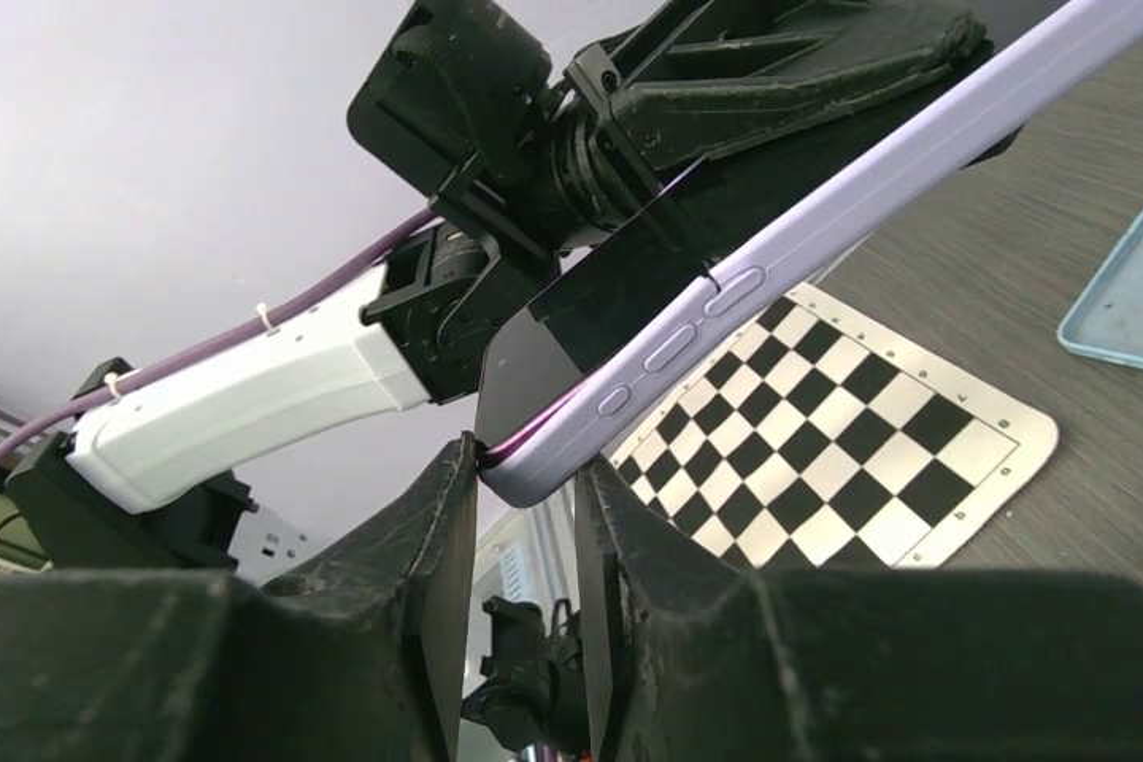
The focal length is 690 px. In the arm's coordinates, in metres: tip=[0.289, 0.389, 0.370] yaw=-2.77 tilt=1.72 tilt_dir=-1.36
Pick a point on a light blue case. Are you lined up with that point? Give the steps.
Light blue case: pixel (1137, 321)
Spot straight below the gripper: (526, 460)
Gap right in the picture: about 0.163 m
Gap up in the picture: about 0.235 m
Picture right, in the arm's axes = (cos(yaw), sin(yaw)) = (cos(-2.77), sin(-2.77)) = (-0.932, -0.363)
Picture up, in the arm's axes = (-sin(yaw), cos(yaw)) = (0.363, -0.932)
Move = gap right * picture right + gap up * picture up = 0.163 * (-0.932, -0.363) + 0.235 * (0.363, -0.932) = (-0.067, -0.278) m
Target = tip + move = (0.289, 0.389) + (-0.067, -0.278) = (0.222, 0.111) m
Length of the move = sqrt((-0.067)^2 + (-0.278)^2) = 0.286 m
Lined up (within 0.02 m)? 0.286 >= 0.02, so no
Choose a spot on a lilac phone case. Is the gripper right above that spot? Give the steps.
Lilac phone case: pixel (904, 173)
Spot straight below the gripper: (526, 460)
Gap right in the picture: about 0.090 m
Gap up in the picture: about 0.005 m
Picture right, in the arm's axes = (cos(yaw), sin(yaw)) = (cos(-2.77), sin(-2.77)) = (-0.932, -0.363)
Picture up, in the arm's axes = (-sin(yaw), cos(yaw)) = (0.363, -0.932)
Move = gap right * picture right + gap up * picture up = 0.090 * (-0.932, -0.363) + 0.005 * (0.363, -0.932) = (-0.082, -0.037) m
Target = tip + move = (0.289, 0.389) + (-0.082, -0.037) = (0.207, 0.352) m
Length of the move = sqrt((-0.082)^2 + (-0.037)^2) = 0.090 m
Lined up (within 0.02 m)? 0.090 >= 0.02, so no
